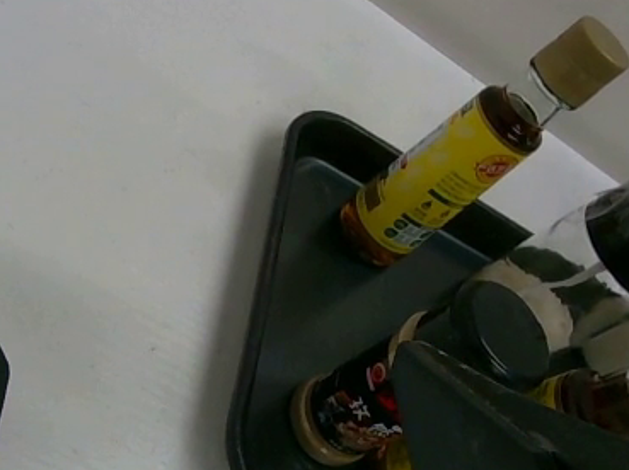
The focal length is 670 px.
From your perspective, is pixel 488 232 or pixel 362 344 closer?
pixel 362 344

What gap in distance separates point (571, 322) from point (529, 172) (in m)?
0.212

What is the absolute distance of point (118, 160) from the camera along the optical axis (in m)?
0.309

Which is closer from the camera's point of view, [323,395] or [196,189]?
[323,395]

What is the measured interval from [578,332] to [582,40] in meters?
0.155

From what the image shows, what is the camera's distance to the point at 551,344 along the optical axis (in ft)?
1.201

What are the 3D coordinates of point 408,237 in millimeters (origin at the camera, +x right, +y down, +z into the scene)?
(47, 2, 355)

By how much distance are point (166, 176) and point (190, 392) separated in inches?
4.37

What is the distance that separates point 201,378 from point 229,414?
0.088ft

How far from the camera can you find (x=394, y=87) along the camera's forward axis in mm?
497

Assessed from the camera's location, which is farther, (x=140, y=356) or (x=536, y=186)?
(x=536, y=186)

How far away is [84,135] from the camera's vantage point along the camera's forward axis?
305mm

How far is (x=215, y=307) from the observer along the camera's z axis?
0.298 metres

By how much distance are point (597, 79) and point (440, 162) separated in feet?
0.236

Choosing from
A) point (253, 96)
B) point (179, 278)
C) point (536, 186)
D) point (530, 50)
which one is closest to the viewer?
point (179, 278)

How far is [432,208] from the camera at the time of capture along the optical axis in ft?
1.114

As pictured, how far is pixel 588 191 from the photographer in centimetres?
59.6

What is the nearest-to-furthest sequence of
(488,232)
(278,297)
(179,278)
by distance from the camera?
1. (179,278)
2. (278,297)
3. (488,232)

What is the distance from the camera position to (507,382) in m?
0.218

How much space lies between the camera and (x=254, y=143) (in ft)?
1.227

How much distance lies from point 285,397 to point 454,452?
0.188m

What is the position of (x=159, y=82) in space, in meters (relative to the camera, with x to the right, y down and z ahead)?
(-0.084, -0.082, 0.355)

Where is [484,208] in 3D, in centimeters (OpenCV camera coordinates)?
(10.3, -1.5, 42.8)
